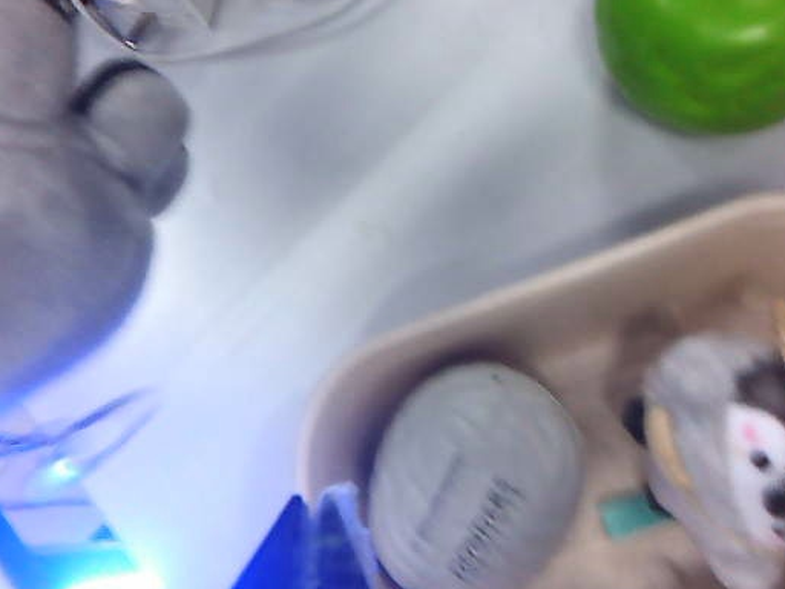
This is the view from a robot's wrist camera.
> Please tell me if, in the camera image, the end effector must shift up or down to be aimed at the light grey plush octopus at 23,186.
[1] down
[2] up
2
> Please tell me if, in the camera image, the end effector must shift up or down to be aimed at the green apple at 725,9.
[1] up
[2] down
1
> Could you work out how far sideways the hand has to go to line up with the light grey plush octopus at 23,186?
[1] left by 4.2 cm
[2] right by 4.2 cm
1
> Would the gripper still be short of the green apple at 725,9 after advancing 30 cm in the direction it points?
[1] Yes
[2] No
2
> What's the left-right separation from the fingertips to the green apple at 725,9?
[1] right by 10.1 cm
[2] left by 10.1 cm
1
> What's the along-axis gap between the gripper tips and the light grey plush octopus at 23,186?
[1] 2.6 cm
[2] 5.2 cm
1
